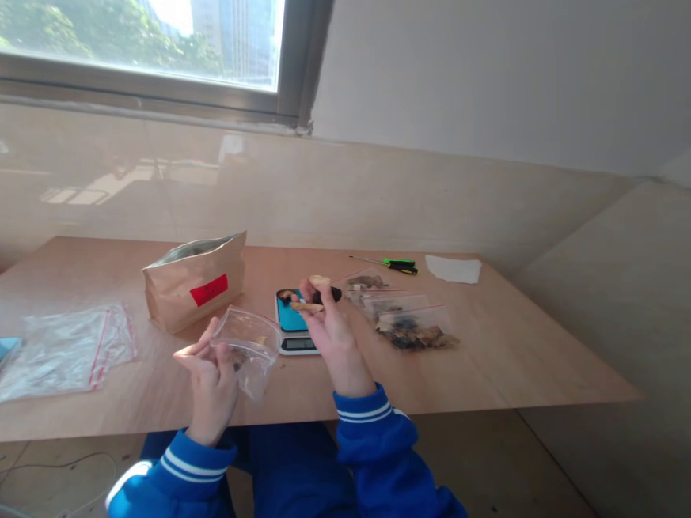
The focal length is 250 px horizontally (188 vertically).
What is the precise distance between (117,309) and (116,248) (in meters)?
0.26

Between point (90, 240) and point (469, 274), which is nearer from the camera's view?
point (90, 240)

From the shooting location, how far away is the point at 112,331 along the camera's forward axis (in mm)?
374

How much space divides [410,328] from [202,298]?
39.5 cm

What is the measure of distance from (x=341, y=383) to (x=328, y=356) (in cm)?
4.2

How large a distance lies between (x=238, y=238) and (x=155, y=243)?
38.1cm

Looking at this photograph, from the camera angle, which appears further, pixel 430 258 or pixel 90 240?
pixel 430 258

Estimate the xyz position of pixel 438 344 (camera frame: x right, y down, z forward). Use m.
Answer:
(0.175, 0.222, 0.528)

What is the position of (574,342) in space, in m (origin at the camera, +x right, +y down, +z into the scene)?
(0.484, 0.240, 0.637)

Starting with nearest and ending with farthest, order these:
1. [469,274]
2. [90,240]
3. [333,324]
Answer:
[333,324] < [90,240] < [469,274]

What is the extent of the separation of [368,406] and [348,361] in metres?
0.06

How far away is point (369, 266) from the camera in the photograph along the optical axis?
72.0cm

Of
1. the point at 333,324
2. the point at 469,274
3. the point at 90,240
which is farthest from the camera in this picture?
the point at 469,274

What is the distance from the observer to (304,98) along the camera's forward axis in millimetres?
451

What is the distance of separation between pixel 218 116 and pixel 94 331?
552 millimetres

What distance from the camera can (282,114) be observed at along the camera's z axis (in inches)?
18.31

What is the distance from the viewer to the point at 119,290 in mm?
455

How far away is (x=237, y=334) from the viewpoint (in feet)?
1.22

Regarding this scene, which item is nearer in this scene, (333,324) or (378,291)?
(333,324)

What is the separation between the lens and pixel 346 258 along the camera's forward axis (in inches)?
28.78

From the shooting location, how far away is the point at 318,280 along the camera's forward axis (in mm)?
387

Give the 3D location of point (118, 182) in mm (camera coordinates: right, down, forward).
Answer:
(-1783, -809, 1721)

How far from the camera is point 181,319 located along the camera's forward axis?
1.327 ft
